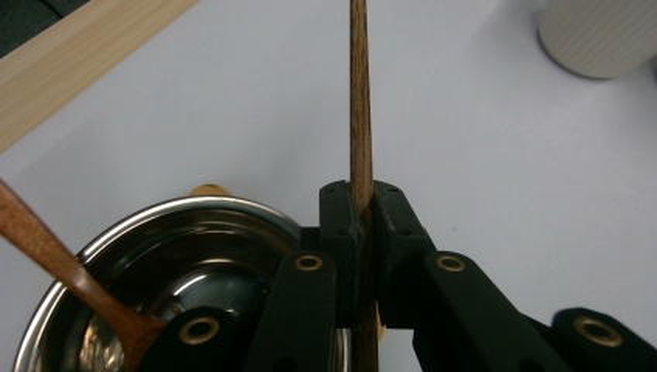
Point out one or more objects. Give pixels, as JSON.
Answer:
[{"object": "stick", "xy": [358, 117]}]

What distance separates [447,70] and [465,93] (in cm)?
2.4

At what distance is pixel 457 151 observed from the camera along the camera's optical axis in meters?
0.237

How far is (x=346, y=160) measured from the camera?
0.229 meters

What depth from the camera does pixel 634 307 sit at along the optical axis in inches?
8.09

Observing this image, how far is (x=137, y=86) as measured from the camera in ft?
0.789

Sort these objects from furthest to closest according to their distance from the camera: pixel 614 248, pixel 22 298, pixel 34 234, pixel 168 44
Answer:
pixel 168 44, pixel 614 248, pixel 22 298, pixel 34 234

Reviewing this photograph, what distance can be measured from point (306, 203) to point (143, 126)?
0.125 meters

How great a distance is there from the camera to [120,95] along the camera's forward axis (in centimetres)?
23.7

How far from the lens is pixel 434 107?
249 mm

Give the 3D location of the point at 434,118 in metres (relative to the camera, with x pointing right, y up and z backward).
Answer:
(0.078, 0.050, -0.246)

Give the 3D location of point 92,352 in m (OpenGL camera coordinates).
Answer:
(-0.107, -0.076, -0.152)

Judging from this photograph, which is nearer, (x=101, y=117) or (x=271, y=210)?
(x=271, y=210)

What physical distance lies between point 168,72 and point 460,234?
23.5cm

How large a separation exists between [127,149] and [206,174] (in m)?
0.056

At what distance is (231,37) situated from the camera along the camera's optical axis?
10.31 inches

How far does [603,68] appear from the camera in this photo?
25.5 centimetres

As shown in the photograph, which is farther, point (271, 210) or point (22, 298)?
point (22, 298)
